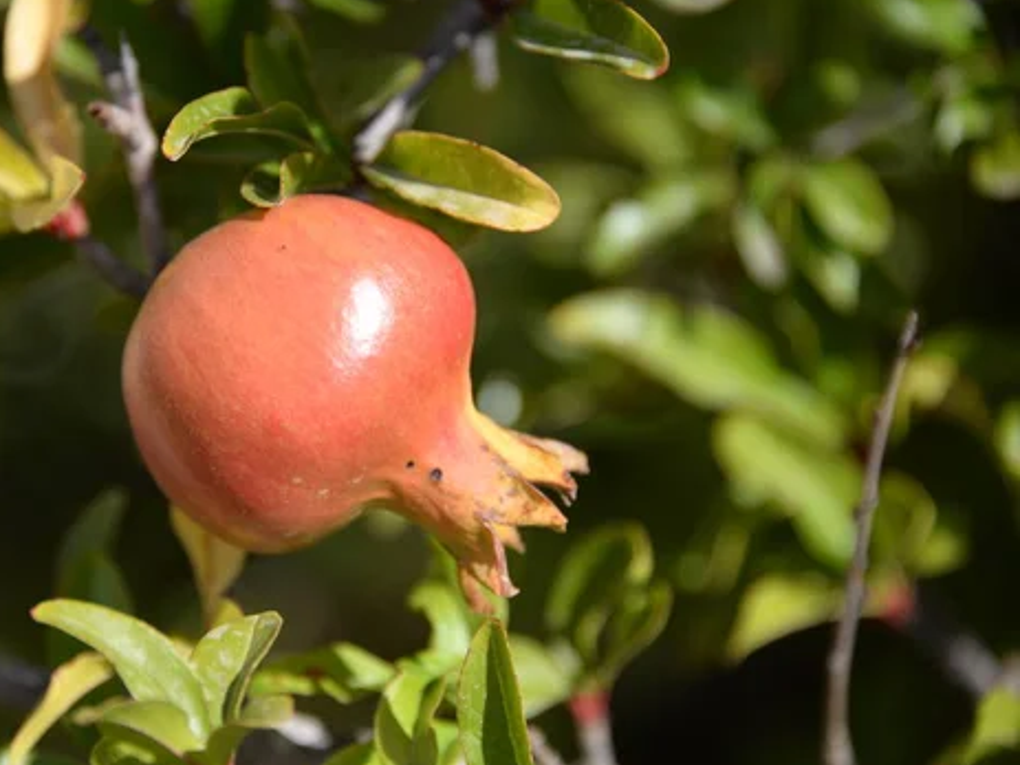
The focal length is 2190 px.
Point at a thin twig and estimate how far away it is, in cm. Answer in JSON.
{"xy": [855, 602], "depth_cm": 45.2}
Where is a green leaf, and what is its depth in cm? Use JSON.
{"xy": [695, 356], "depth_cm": 53.6}
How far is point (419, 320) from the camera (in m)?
0.386
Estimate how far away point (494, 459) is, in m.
0.402
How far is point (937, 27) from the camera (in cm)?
52.0
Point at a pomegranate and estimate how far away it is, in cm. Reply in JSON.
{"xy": [331, 389], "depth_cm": 38.0}
